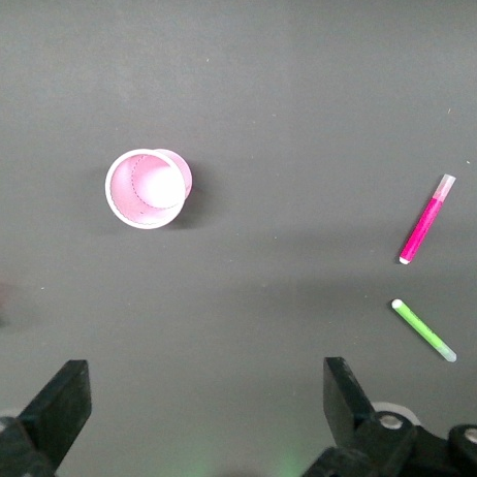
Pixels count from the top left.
For alignment with the pink cup @ (149, 182), how should the TCP move across and up or down in its own frame?
Options: left by 10.4 cm, then up by 9.8 cm | left by 10.4 cm, then down by 9.8 cm | right by 10.4 cm, then up by 9.8 cm | right by 10.4 cm, then down by 9.8 cm
left by 10.4 cm, then up by 9.8 cm
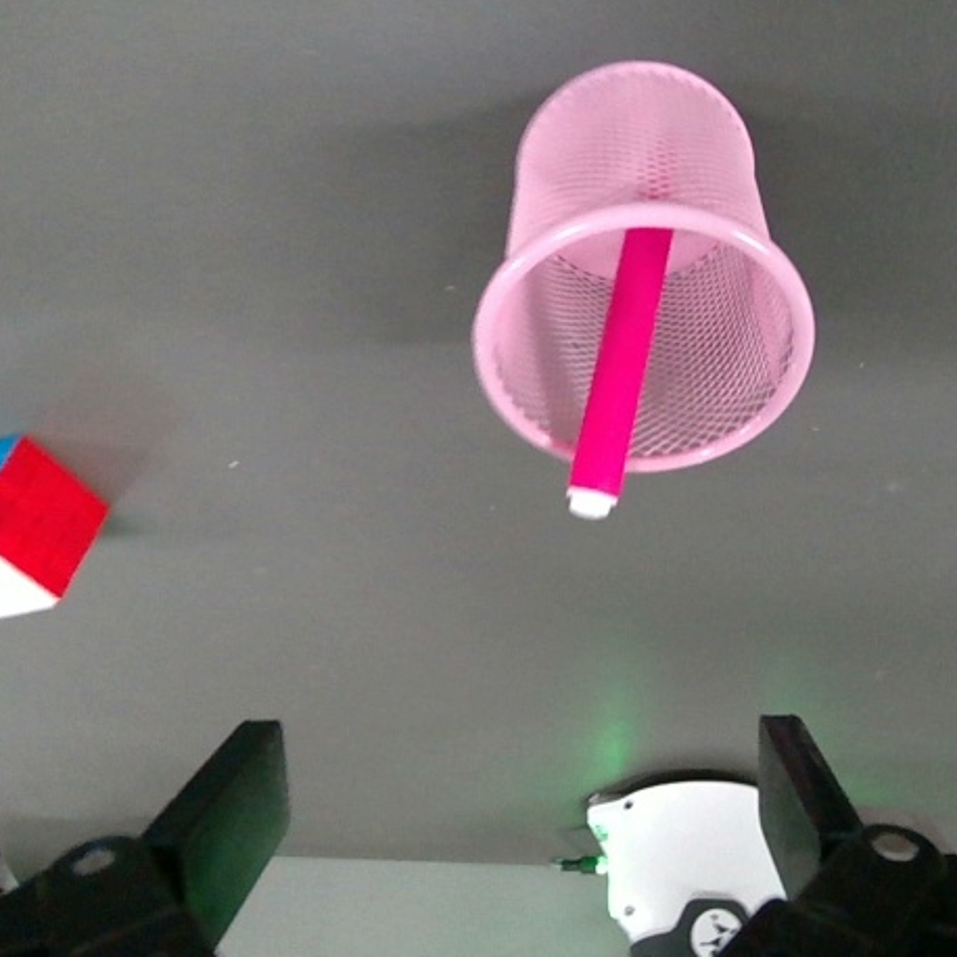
For alignment with the pink marker @ (596, 485), how should the TCP move across and up or down in its own frame?
Options: right by 1.6 cm, then down by 5.1 cm | right by 1.6 cm, then up by 5.1 cm
right by 1.6 cm, then up by 5.1 cm
